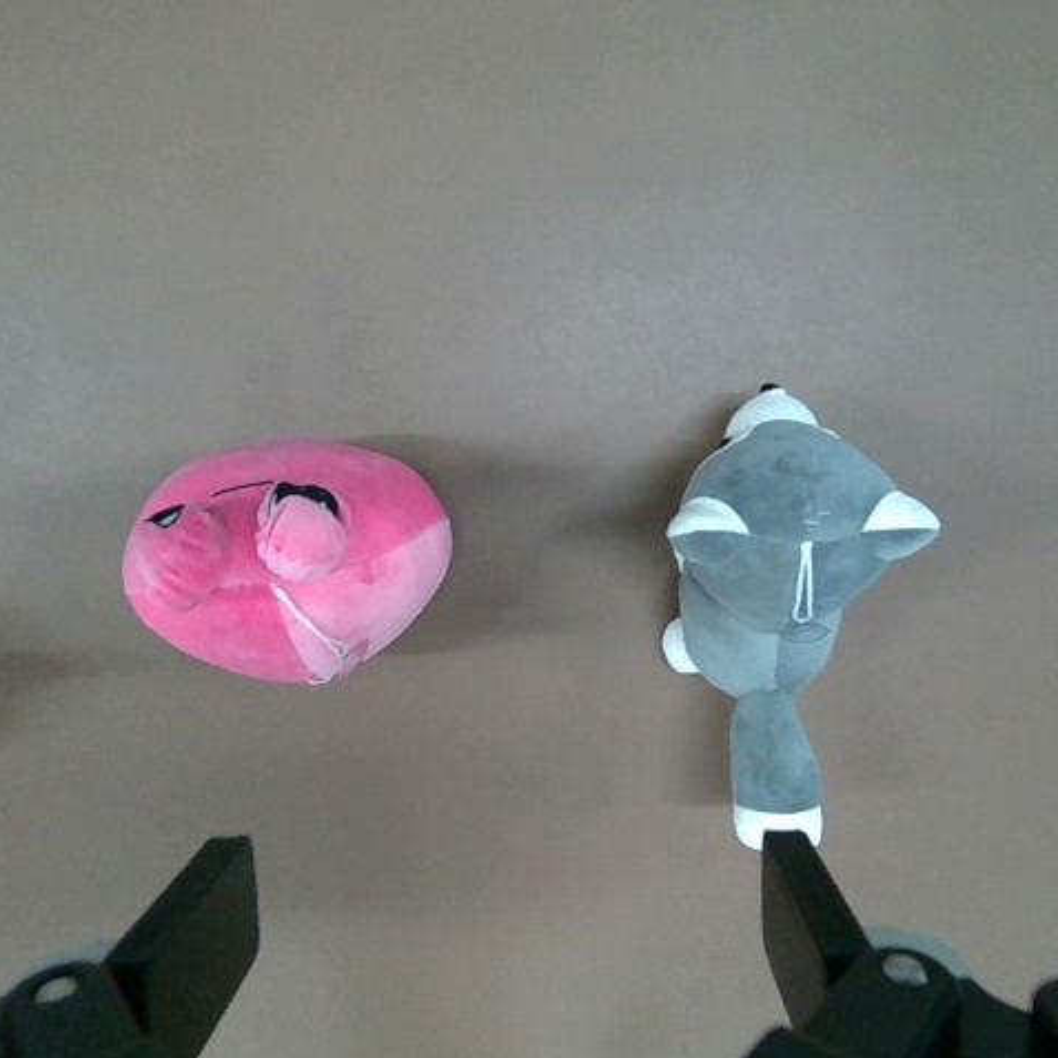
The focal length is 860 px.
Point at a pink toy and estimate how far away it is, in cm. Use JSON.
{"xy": [282, 560], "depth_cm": 40.4}
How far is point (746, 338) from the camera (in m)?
0.570
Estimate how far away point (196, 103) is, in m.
0.545
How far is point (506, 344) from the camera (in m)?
0.571
